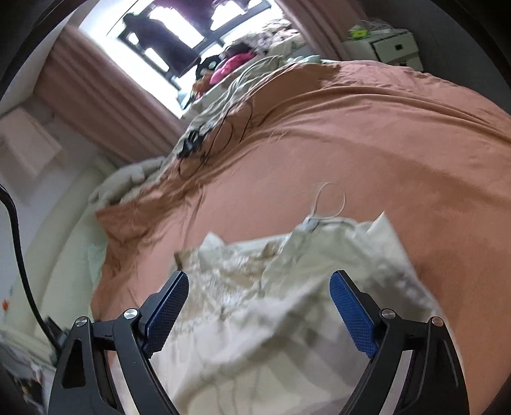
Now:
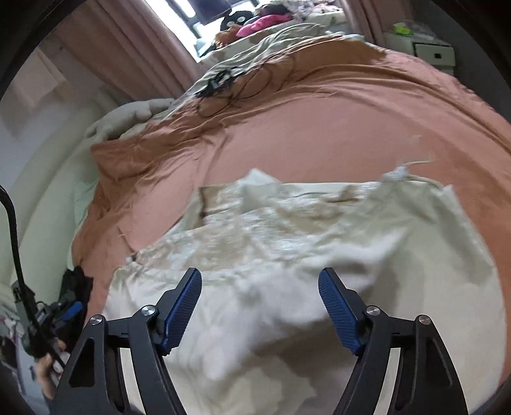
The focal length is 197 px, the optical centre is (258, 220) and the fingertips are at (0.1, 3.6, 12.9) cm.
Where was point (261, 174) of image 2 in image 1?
[213, 238]
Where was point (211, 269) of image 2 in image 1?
[184, 320]
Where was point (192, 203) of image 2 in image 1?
[170, 267]
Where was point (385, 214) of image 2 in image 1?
[304, 264]
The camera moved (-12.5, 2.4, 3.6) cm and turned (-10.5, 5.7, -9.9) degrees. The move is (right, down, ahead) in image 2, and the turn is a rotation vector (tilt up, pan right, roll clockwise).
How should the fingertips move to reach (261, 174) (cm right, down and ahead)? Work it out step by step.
In image 1: (213, 238)
Lens distortion: small
With the camera's turn undone = (213, 238) rotated by (10.5, -5.7, 9.9) degrees = (192, 192)
Parallax in x = 192 - 261 = -69 px
Pixels from centre = 192 - 258 = -66 px
Depth = (focal length × move right - pixels from centre × move ahead) / parallax = (197 × (-12.5) - (-66) × 3.6) / (-69) = (-2462.5 - (-237.6)) / (-69) = -2224.9 / (-69) = 32.2 cm
Right of the camera = (x - centre x) × depth / focal length = (261 - 258) × 32.2 / 197 = 0.5 cm
Down from the camera = (y - centre y) × depth / focal length = (174 - 220) × 32.2 / 197 = -7.5 cm
From the fingertips = (right, down, depth) - fingertips = (0.5, -7.5, 32.2) - (0.1, 3.6, 12.9) = (0.4, -11.1, 19.3) cm
Would the fingertips close on that exact spot? no
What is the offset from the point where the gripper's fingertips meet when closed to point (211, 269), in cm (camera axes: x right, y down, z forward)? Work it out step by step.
In image 1: (184, 320)
Lens distortion: too large to triangulate
Estimated depth ≈ 28.2 cm
Right of the camera ≈ -7.0 cm
Down from the camera ≈ 7.4 cm
From the fingertips = (right, down, depth) - fingertips = (-7.0, 7.4, 28.2) - (0.1, 3.6, 12.9) = (-7.1, 3.8, 15.3) cm
Would the fingertips close on that exact spot? no
